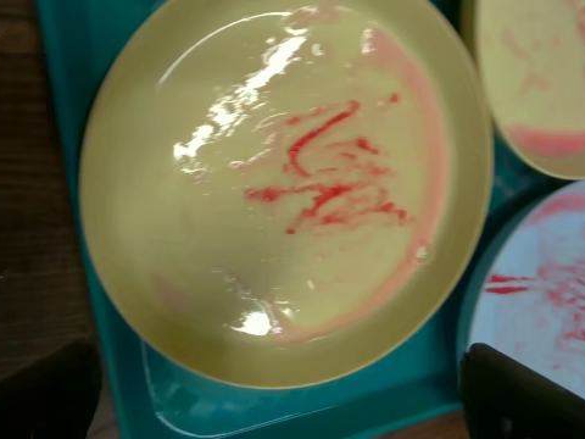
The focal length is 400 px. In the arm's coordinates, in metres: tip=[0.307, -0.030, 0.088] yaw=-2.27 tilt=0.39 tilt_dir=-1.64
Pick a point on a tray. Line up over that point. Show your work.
Tray: pixel (173, 404)
Going straight down, the gripper lands at: (217, 251)
Gap right in the image ≈ -0.023 m
Gap up in the image ≈ -0.078 m
Image right, in the arm's axes = (cos(yaw), sin(yaw)) = (cos(-2.27), sin(-2.27)) = (-0.644, -0.765)
Image up, in the arm's axes = (-sin(yaw), cos(yaw)) = (0.765, -0.644)
Move = gap right × image right + gap up × image up = -0.023 × (-0.644, -0.765) + (-0.078) × (0.765, -0.644) = (-0.045, 0.068) m
Target = tip + move = (0.307, -0.030) + (-0.045, 0.068) = (0.262, 0.038) m
Length of the move = √((-0.045)² + 0.068²) = 0.082 m
Lined up before moving (within 0.02 m)? 0.082 ≥ 0.02, so no
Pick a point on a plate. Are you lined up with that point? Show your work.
Plate: pixel (260, 184)
Going straight down, the gripper lands at: (217, 251)
Gap right in the image ≈ 0.021 m
Gap up in the image ≈ 0.029 m
Image right, in the arm's axes = (cos(yaw), sin(yaw)) = (cos(-2.27), sin(-2.27)) = (-0.644, -0.765)
Image up, in the arm's axes = (-sin(yaw), cos(yaw)) = (0.765, -0.644)
Move = gap right × image right + gap up × image up = 0.021 × (-0.644, -0.765) + 0.029 × (0.765, -0.644) = (0.009, -0.035) m
Target = tip + move = (0.307, -0.030) + (0.009, -0.035) = (0.316, -0.065) m
Length of the move = √(0.009² + (-0.035)²) = 0.036 m
Lined up (within 0.02 m)? 0.036 ≥ 0.02, so no
